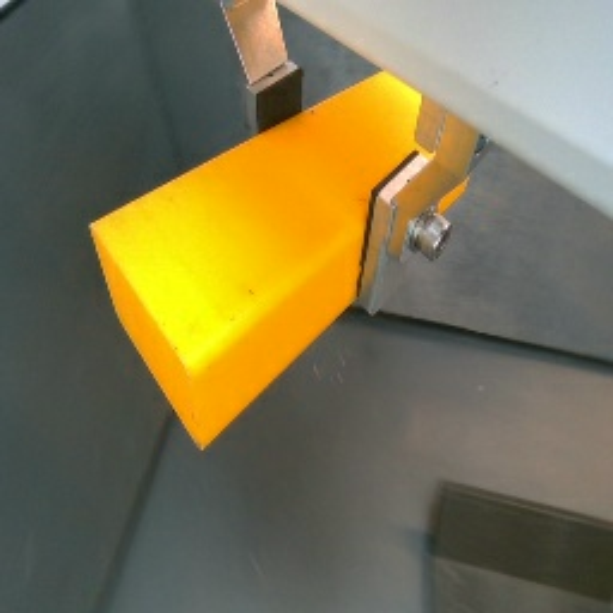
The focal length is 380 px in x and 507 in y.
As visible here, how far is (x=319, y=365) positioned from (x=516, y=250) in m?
0.19

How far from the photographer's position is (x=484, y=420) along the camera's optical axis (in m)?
0.31

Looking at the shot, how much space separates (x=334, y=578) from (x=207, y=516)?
0.308 feet

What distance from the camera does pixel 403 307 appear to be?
13.35 inches

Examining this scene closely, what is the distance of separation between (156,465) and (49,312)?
111 mm

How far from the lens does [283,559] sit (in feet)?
0.84

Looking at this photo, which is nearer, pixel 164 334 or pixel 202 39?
pixel 164 334

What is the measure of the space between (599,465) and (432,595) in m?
0.16

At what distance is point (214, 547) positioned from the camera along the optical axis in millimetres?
257

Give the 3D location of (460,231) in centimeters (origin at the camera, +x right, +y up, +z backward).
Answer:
(14.2, 5.1, -32.8)

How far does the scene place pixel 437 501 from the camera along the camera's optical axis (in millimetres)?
275

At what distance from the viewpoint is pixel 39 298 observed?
23.7cm

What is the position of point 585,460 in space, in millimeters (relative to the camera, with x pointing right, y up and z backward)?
(225, -90, -292)

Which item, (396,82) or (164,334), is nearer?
(164,334)

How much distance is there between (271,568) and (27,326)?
0.20 m

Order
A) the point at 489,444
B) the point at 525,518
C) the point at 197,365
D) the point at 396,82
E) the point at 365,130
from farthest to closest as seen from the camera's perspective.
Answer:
1. the point at 489,444
2. the point at 525,518
3. the point at 396,82
4. the point at 365,130
5. the point at 197,365

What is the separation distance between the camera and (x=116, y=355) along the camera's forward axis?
0.27 m

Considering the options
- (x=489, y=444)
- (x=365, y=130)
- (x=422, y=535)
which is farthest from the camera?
(x=489, y=444)

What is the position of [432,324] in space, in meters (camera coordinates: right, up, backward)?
(0.124, -0.011, -0.349)

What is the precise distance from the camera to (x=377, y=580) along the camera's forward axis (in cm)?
25.1

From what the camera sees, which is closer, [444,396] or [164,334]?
[164,334]

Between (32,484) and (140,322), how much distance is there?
0.17 meters

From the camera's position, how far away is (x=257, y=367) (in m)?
0.11
